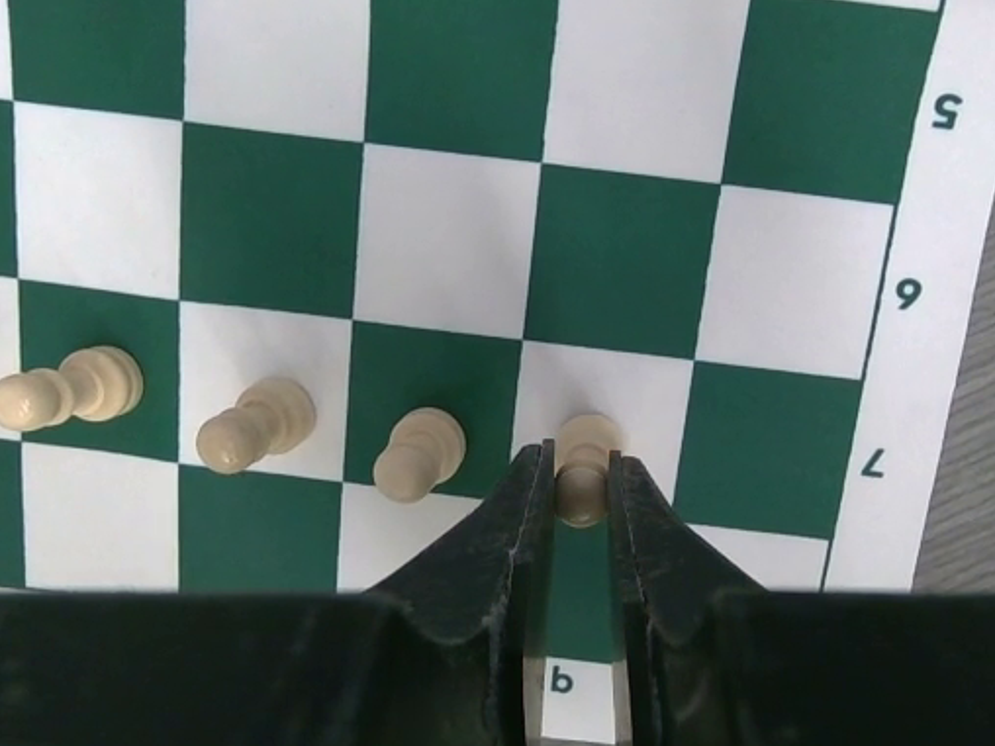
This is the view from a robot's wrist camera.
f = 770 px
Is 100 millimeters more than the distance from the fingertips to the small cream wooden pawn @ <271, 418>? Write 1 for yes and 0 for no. 1
